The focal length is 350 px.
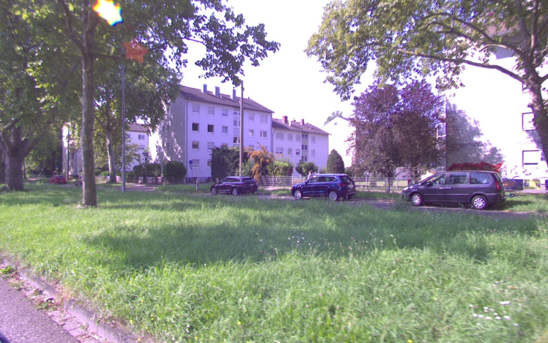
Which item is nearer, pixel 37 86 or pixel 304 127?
pixel 37 86

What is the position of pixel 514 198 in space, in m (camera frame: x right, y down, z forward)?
(11.73, 1.28, 16.99)

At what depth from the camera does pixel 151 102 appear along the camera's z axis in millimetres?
44636

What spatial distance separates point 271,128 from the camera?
215 feet

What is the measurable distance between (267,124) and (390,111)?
3827cm

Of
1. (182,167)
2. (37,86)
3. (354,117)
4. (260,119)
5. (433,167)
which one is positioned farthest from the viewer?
(260,119)

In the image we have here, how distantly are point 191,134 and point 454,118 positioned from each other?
1480 inches

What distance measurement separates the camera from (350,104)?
29.5m

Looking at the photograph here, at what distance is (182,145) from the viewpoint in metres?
53.3

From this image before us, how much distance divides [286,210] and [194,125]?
49393 mm

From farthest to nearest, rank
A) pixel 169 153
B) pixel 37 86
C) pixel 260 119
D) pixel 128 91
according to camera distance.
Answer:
pixel 260 119
pixel 169 153
pixel 128 91
pixel 37 86

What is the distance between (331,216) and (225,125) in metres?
52.2

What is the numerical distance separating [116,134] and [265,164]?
30.5 metres

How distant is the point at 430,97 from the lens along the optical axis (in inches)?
1081

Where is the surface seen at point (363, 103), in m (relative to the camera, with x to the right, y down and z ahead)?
(7.56, -5.54, 29.49)

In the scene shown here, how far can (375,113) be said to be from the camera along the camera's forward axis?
28744 mm

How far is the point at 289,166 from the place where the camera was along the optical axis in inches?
1572

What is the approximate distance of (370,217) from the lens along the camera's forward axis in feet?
25.5

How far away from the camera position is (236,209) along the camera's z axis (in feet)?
29.0

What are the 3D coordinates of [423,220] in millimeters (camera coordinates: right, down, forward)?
(2982, 946, 6983)

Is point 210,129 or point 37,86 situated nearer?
point 37,86

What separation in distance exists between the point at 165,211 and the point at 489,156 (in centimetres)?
2749

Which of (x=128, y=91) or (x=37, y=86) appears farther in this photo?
(x=128, y=91)
